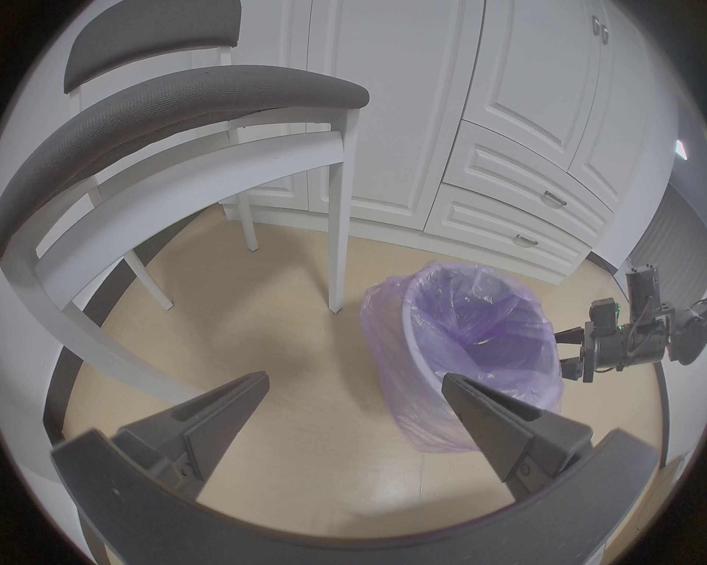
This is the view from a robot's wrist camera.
(1) Estimate depth: the spot at (229, 238). Give it in centimetres. Just the number.
Solution: 63.8
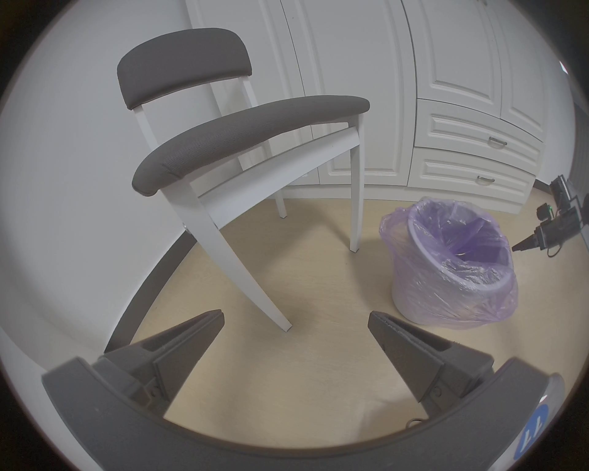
(2) Estimate depth: the spot at (282, 158). Give it in centimetres. Just the number.
Solution: 18.2
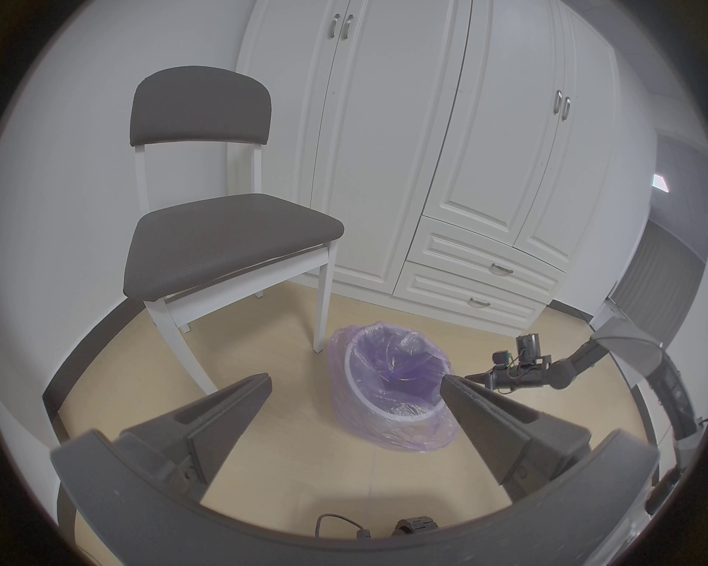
(3) Estimate depth: the spot at (371, 137). Give it in centimetres. Just the number.
Solution: 51.8
